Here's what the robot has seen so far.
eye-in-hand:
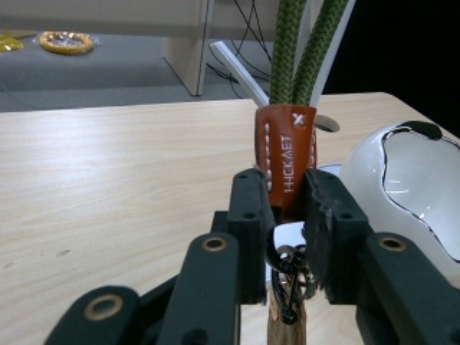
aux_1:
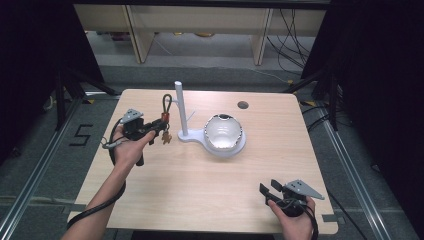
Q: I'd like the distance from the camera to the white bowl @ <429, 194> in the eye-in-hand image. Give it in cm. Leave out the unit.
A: 31.4
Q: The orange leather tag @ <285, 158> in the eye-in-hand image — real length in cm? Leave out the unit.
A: 3.6
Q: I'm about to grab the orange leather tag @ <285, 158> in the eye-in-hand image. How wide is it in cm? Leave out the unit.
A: 2.1
